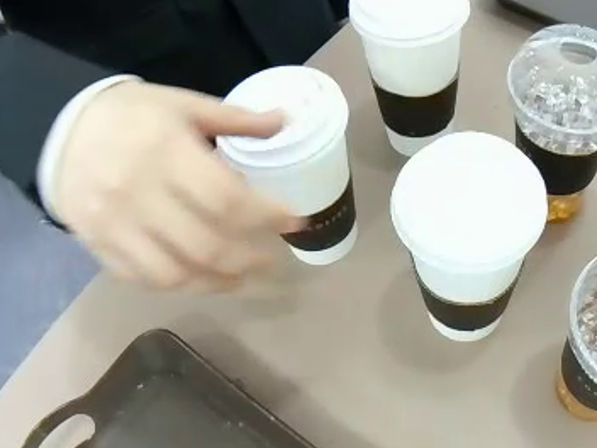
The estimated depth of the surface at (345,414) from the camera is 453 mm.
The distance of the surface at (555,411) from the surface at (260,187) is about 272 mm.
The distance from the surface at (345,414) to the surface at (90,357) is 239 mm.
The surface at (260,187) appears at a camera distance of 420 mm.
